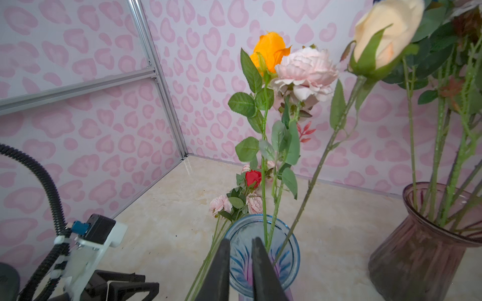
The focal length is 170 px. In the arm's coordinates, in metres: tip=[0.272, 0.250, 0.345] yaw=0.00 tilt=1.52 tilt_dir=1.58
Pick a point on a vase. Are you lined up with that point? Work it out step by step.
Vase: at (414, 264)
Spot straight below the gripper: below the image
Error right in the image ≈ 0.246 m
Error up in the image ≈ 0.087 m
Image right, in the arm's axes = (cos(yaw), sin(yaw)) = (cos(0.00), sin(0.00)) = (1.000, 0.000)
Image up, in the arm's axes = (-sin(yaw), cos(yaw)) = (0.000, 1.000)
Move = error right × image right + error up × image up = 0.246 × (1.000, 0.000) + 0.087 × (0.000, 1.000) = (0.246, 0.087) m
New position = tip + move = (0.272, 0.250) + (0.246, 0.087) = (0.518, 0.337) m
Length of the move = √(0.246² + 0.087²) = 0.261 m
Lined up (within 0.02 m)? 0.261 ≥ 0.02, so no
